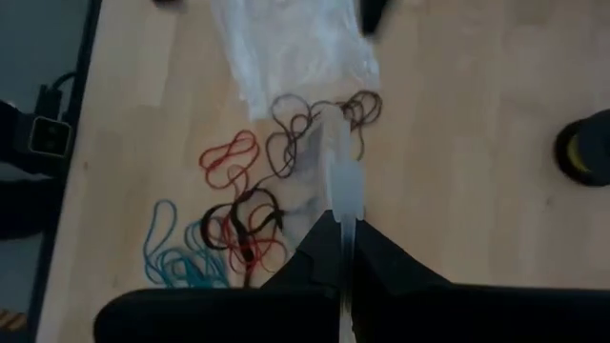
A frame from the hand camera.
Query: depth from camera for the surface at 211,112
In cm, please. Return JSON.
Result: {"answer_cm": 36.9}
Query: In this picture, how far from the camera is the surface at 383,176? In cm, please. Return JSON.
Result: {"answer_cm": 32.8}
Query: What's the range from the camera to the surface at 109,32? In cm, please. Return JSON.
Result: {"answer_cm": 40.8}
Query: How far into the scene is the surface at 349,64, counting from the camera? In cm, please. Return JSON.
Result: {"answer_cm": 34.7}
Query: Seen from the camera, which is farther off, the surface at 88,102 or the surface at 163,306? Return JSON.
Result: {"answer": "surface at 88,102"}
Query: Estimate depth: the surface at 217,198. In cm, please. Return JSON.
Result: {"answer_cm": 35.5}
